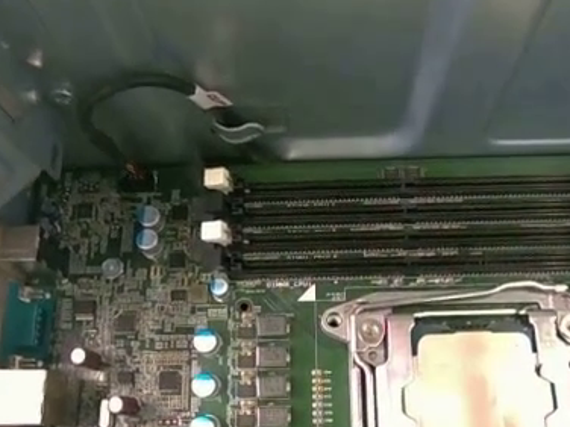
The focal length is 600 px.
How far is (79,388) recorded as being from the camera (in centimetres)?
20.8

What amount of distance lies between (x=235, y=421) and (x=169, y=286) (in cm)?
5.5

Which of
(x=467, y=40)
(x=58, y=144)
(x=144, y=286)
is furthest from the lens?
(x=144, y=286)

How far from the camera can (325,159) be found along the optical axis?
23.6cm

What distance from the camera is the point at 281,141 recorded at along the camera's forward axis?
22.9cm

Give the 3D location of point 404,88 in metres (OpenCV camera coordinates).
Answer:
(0.038, -0.040, 0.196)

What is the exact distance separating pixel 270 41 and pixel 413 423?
12.7 centimetres

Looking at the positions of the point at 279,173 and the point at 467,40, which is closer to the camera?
the point at 467,40

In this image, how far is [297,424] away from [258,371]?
0.074 feet

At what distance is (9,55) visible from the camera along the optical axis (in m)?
0.167

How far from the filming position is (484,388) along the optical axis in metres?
0.193

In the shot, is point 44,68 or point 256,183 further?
point 256,183

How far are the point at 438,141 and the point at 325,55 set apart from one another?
68 millimetres

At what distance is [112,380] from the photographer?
0.210m

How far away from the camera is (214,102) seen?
0.199m

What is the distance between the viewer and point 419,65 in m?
0.184

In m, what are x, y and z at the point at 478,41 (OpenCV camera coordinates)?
(0.054, -0.048, 0.171)

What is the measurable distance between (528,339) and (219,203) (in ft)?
0.381

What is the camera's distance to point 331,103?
0.205 metres

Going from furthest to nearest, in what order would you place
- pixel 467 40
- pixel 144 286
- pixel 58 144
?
1. pixel 144 286
2. pixel 58 144
3. pixel 467 40

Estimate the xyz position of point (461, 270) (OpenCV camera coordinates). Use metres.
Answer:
(0.064, 0.021, 0.214)

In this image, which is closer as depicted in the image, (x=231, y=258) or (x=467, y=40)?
(x=467, y=40)

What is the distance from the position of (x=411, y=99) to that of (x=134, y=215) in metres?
0.111
